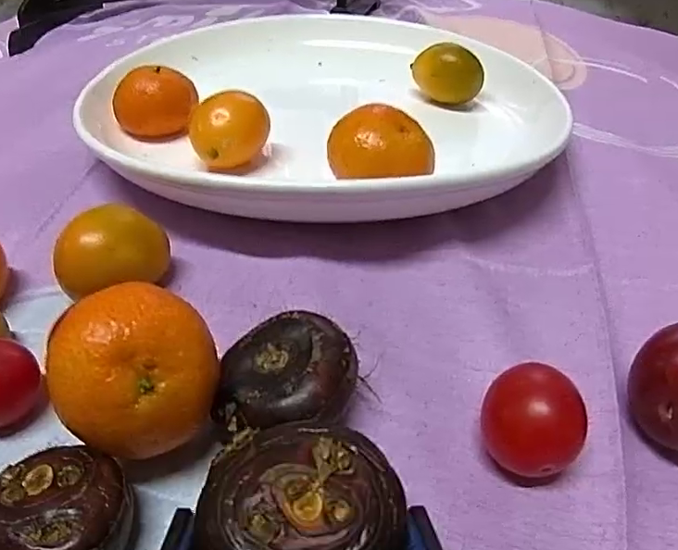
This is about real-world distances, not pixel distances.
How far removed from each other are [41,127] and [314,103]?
17.1 cm

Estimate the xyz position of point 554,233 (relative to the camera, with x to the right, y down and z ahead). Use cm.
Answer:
(9.2, -2.0, 23.4)

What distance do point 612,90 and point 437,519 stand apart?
345 mm

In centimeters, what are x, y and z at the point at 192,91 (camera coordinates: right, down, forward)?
(-7.4, -9.8, 28.0)

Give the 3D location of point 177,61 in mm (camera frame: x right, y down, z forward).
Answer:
(-102, -144, 348)

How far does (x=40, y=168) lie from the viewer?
27.8 cm

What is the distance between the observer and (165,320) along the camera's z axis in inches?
5.22

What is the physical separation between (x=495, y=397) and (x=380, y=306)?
2.45 inches

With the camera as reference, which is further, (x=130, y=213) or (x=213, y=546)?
(x=130, y=213)

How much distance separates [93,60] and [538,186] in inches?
13.74

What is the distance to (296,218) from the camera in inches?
8.30

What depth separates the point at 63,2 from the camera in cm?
53.6

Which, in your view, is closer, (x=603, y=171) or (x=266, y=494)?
(x=266, y=494)

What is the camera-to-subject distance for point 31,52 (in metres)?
0.48

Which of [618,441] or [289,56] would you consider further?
[289,56]

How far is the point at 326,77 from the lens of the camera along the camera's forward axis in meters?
0.36

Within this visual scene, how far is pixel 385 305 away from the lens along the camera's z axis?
198 millimetres

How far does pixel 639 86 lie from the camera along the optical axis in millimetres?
371

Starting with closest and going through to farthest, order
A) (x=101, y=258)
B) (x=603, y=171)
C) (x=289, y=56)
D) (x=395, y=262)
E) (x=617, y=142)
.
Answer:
(x=101, y=258) < (x=395, y=262) < (x=603, y=171) < (x=617, y=142) < (x=289, y=56)

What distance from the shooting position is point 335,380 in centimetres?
14.4

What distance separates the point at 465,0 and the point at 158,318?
1.706ft

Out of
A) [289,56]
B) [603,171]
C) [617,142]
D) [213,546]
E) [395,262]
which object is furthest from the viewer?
[289,56]
